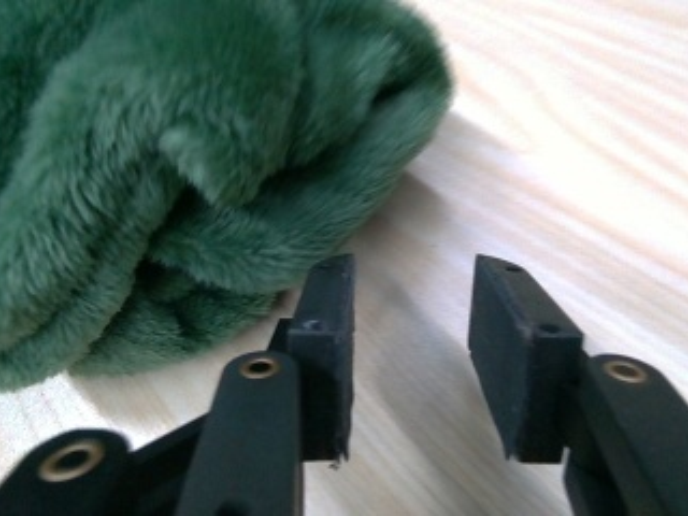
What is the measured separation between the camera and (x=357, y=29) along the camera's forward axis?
4.23 inches

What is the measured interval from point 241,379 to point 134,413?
77 mm

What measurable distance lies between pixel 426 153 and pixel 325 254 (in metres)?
0.057

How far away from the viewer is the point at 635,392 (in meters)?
0.060

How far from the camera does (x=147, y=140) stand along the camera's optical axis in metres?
0.086

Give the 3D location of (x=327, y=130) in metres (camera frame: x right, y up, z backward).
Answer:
(-0.004, 0.029, -0.107)

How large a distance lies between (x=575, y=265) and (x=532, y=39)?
9.5 centimetres

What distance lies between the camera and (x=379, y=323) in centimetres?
12.7

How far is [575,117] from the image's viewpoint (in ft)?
0.495

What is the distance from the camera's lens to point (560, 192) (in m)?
0.138

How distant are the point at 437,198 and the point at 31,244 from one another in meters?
0.104

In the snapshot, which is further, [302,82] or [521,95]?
[521,95]

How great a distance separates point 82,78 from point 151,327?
0.061 metres

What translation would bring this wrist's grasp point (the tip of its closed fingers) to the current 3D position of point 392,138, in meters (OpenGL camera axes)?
(-0.002, 0.037, -0.006)

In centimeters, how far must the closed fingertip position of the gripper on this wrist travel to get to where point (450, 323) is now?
2.2

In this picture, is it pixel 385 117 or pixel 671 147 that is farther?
pixel 671 147

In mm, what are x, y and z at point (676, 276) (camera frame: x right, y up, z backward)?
(90, -5, -121)

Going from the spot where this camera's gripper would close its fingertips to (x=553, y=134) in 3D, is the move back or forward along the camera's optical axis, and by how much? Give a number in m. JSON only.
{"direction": "forward", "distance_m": 0.037}

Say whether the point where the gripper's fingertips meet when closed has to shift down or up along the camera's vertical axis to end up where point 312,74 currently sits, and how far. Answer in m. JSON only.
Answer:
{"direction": "up", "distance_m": 0.046}

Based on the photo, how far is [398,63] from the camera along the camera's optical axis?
114mm

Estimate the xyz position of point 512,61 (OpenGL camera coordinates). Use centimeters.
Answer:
(6.2, 7.2, -16.7)

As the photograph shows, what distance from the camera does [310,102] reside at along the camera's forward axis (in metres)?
0.101

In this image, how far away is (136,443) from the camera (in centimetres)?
12.2

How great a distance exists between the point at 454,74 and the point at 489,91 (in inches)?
0.59

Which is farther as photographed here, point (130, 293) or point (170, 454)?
point (130, 293)

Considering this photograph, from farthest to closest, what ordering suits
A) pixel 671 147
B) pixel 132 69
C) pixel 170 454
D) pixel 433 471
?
1. pixel 671 147
2. pixel 433 471
3. pixel 132 69
4. pixel 170 454

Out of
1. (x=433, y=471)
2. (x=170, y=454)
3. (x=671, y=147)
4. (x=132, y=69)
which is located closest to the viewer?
(x=170, y=454)
